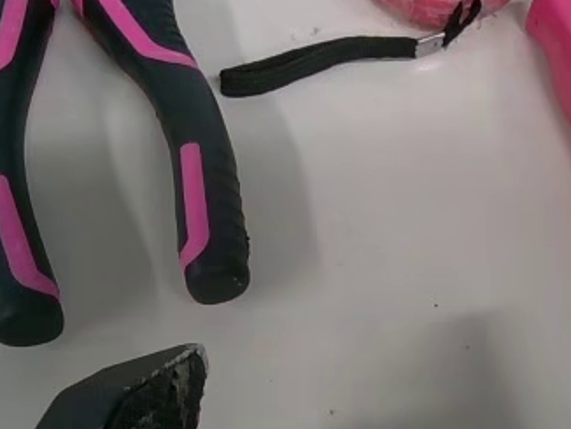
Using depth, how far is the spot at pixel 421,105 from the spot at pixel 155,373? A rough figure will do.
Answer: 0.12 meters
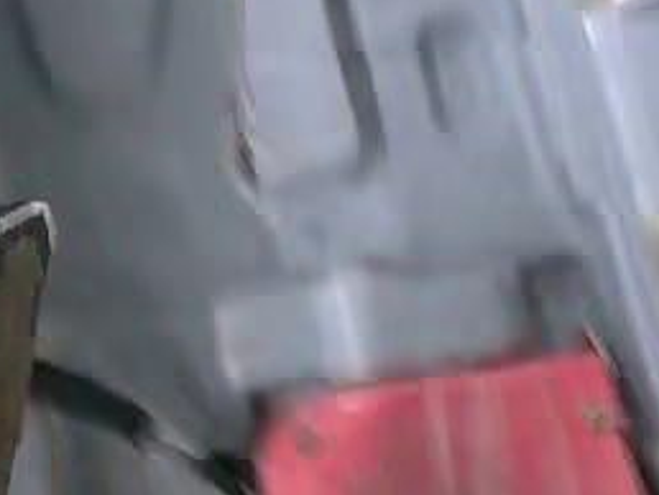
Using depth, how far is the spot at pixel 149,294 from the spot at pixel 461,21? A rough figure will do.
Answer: 0.08 meters
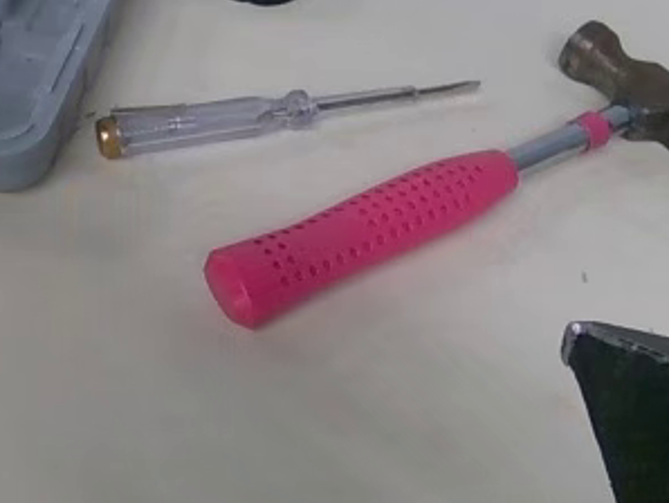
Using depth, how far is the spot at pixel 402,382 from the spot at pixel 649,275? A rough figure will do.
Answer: 0.08 meters
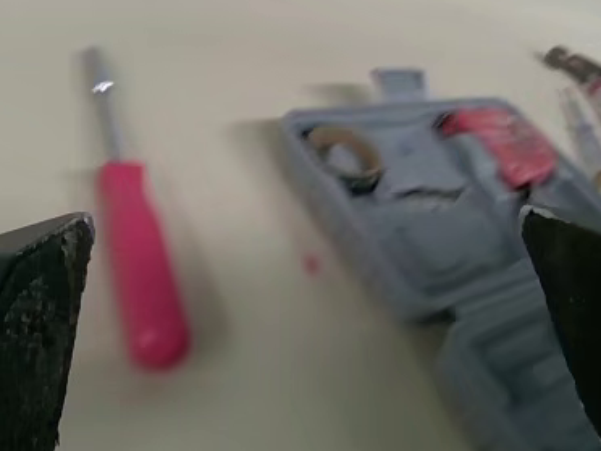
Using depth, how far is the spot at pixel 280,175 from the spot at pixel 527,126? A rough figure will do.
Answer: 0.19 meters
